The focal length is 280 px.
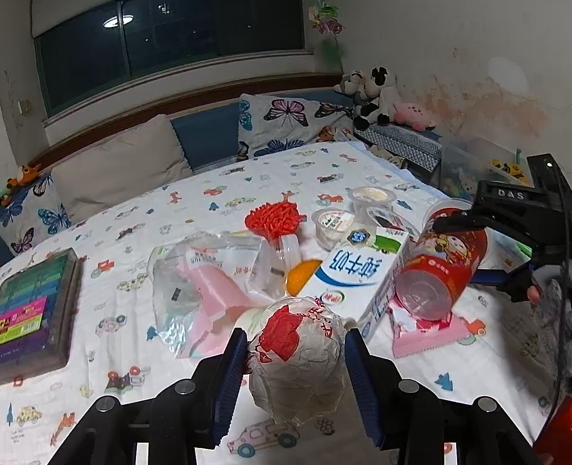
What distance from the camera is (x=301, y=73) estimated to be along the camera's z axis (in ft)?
5.980

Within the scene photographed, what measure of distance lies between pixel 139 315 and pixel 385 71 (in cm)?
150.3

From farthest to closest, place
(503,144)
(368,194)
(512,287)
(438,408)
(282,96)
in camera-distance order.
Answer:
1. (282,96)
2. (503,144)
3. (368,194)
4. (512,287)
5. (438,408)

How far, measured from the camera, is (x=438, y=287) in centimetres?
19.5

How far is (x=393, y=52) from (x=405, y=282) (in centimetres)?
154.3

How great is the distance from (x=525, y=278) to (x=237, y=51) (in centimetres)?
223.1

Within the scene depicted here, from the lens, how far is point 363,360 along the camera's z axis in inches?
3.26

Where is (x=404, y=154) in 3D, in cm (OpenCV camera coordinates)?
(55.2, -37.9, 117.9)

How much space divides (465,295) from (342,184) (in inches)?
11.72

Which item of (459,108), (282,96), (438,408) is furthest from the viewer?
(282,96)

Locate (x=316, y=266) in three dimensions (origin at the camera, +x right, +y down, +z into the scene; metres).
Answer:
(0.029, 0.032, 0.258)

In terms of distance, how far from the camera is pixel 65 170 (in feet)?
2.893

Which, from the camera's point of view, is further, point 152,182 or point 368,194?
point 152,182

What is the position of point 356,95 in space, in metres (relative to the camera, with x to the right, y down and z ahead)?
(0.391, -0.791, 1.401)

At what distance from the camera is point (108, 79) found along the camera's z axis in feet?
4.802

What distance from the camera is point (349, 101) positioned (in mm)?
1436

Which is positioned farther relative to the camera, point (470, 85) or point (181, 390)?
point (470, 85)

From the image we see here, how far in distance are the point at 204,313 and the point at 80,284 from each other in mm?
272

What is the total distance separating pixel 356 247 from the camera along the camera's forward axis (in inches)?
10.04

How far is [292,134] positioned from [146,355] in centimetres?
118.1

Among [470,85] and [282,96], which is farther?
[282,96]

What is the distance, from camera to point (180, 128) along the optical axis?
3.841 feet

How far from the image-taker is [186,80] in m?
1.624
